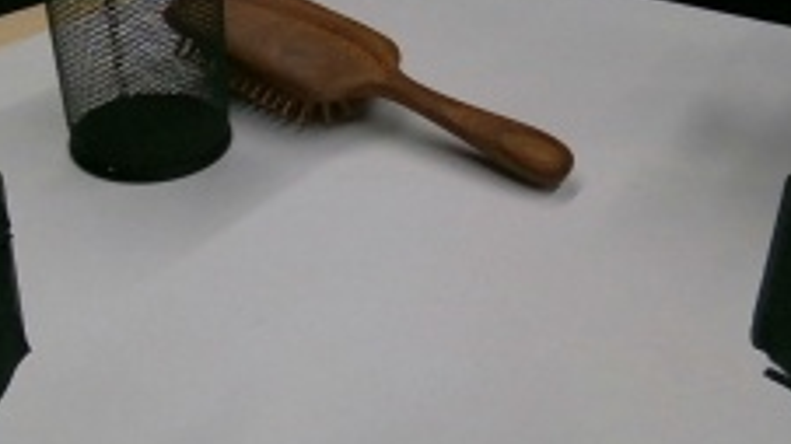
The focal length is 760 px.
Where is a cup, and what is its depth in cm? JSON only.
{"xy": [145, 117], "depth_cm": 34.8}
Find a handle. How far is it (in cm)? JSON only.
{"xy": [526, 155], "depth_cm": 36.2}
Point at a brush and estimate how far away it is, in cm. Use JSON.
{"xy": [316, 64], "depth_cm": 39.6}
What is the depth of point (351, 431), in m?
0.251
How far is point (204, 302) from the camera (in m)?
0.300
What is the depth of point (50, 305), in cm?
29.5
